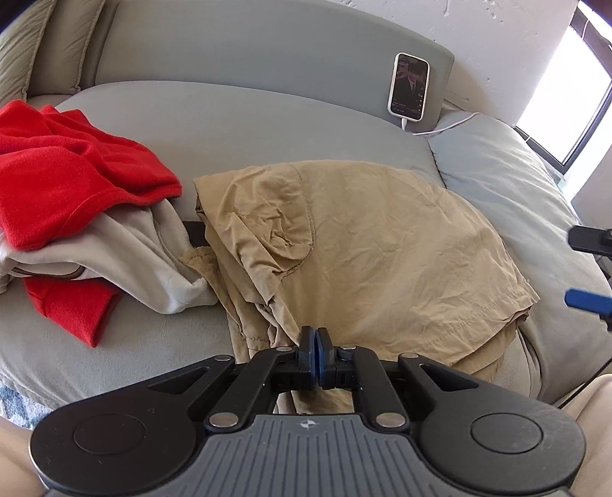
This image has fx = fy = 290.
The point at (431, 239) has a depth from the camera of 0.190 m.
Relative to the camera, the point at (113, 69) sits at a depth of 0.454 m.
Relative to the camera, the point at (372, 109) sits at a depth of 0.562 m.
The estimated depth of the point at (498, 159) from the camera is 0.448 m.
The camera sees the point at (376, 261) at a depth of 0.182 m.
The point at (431, 239) lies at a distance from the point at (151, 64) of about 0.714 m.
Straight-line distance, the point at (498, 159) to the point at (376, 261): 0.474 m.
The camera sees the point at (409, 203) at a depth of 0.206 m.
